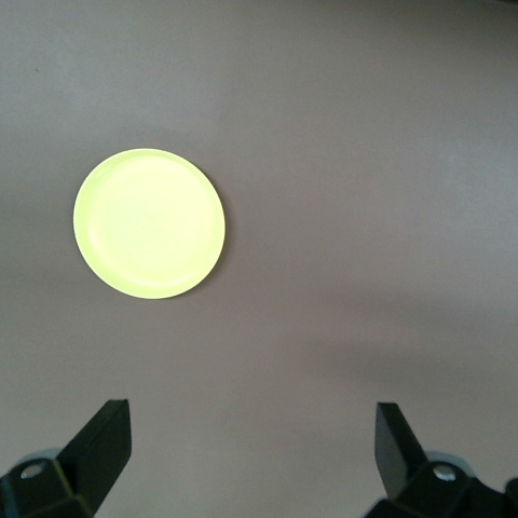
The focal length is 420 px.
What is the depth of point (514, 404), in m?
0.568
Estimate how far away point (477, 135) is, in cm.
51.0
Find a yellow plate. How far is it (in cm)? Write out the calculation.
Location: (149, 218)
Edges: (73, 223), (225, 223)
Size in the image = 225 - 73 = 152 px
Actual size ≈ 18.5 cm
Distance = focal length · actual size / size in the image = 420 · 18.5 / 152 = 51.1 cm
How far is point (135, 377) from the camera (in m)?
0.554
